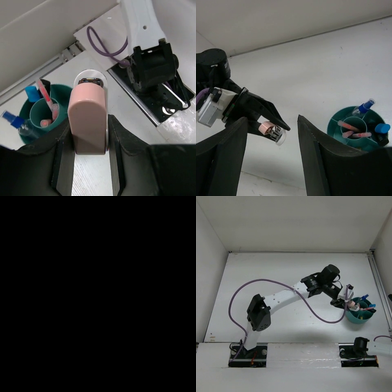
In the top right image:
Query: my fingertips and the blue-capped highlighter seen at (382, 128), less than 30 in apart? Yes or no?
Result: yes
